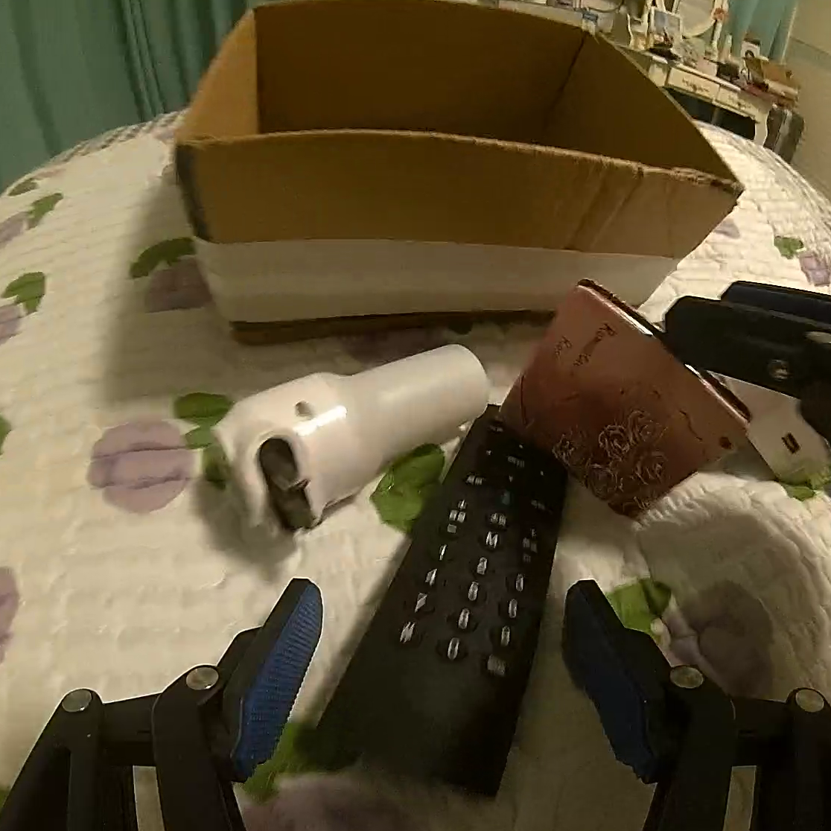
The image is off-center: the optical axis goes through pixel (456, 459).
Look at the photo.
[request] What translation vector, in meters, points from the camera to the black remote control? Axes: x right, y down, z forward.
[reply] (0.006, 0.034, 0.115)
